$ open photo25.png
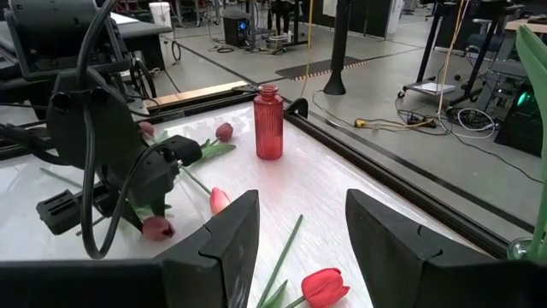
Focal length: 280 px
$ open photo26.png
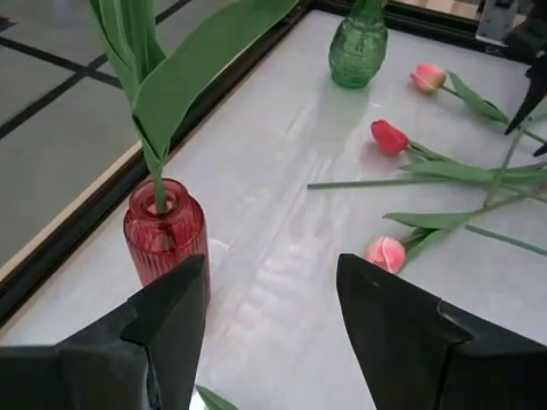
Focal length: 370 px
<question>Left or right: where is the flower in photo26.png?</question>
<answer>right</answer>
